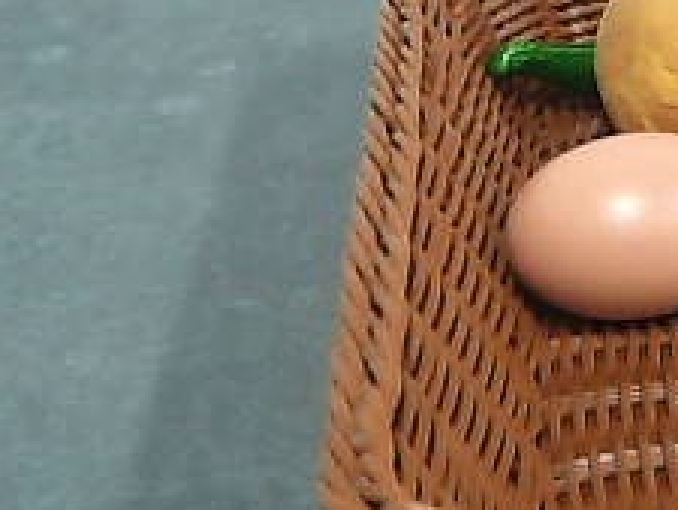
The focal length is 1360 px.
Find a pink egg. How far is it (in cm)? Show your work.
Position in the image: (628, 227)
Endpoints: (634, 134), (634, 318)
Size in pixels = 318 - 134 = 184 px
Physical size ≈ 4.3 cm
Depth = focal length * physical size / size in pixels = 1360 * 4.3 / 184 = 31.8 cm
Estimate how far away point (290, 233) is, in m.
0.40
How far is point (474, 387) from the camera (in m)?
0.28
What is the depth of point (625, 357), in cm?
31.8
